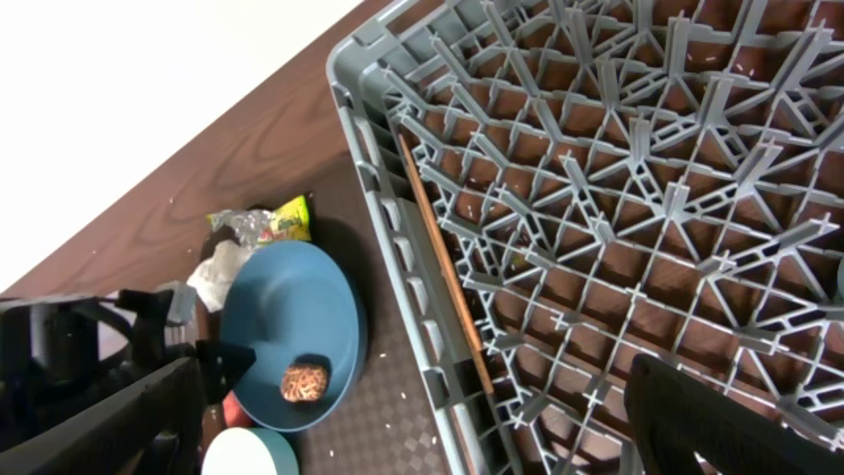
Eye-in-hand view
Question: Is the fingertip distance to the thin wooden stick at (429, 218) shorter than 15 cm? Yes or no?
Answer: No.

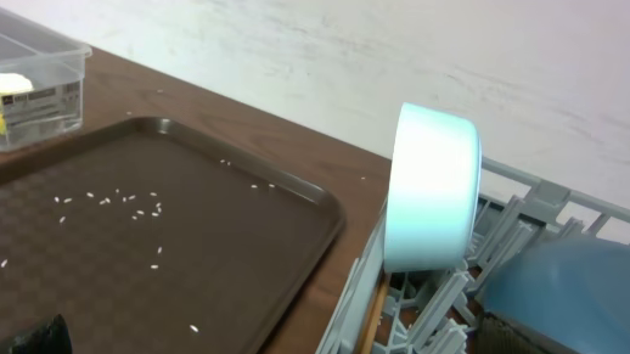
Question: Is the fingertip distance to the tray at (0, 264) shorter than 60 cm? Yes or no?
Answer: Yes.

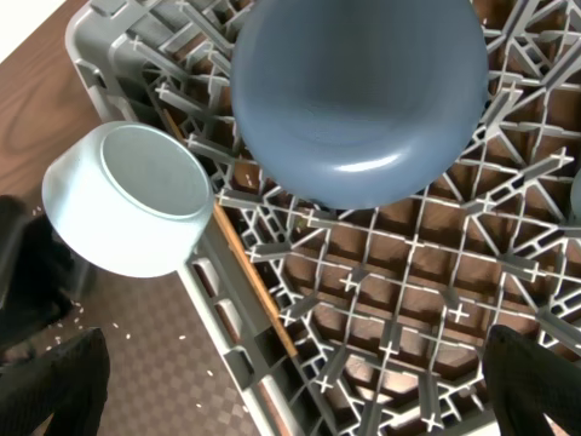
Question: Is the fingertip distance to the tray at (392, 279) shorter than 40 cm? Yes or no?
Answer: Yes.

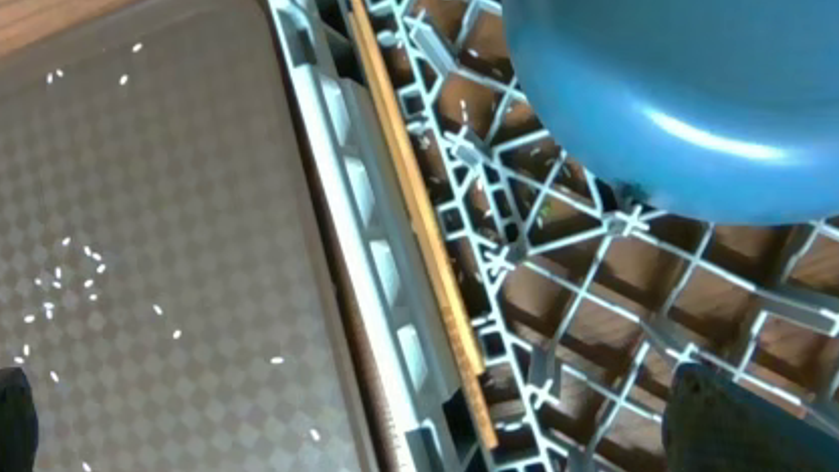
Question: Is the fingertip distance to the thin wooden stick at (452, 309) shorter than 20 cm? Yes or no?
Answer: No.

